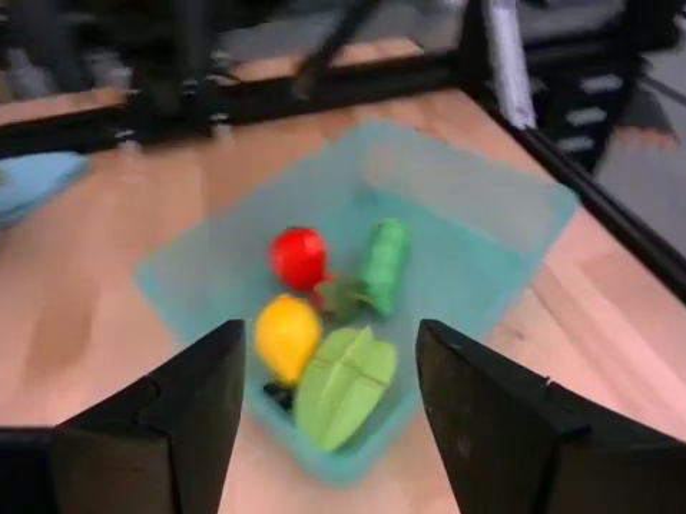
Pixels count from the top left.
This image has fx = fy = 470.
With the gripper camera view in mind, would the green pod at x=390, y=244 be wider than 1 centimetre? Yes
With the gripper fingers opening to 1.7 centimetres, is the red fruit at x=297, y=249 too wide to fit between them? Yes
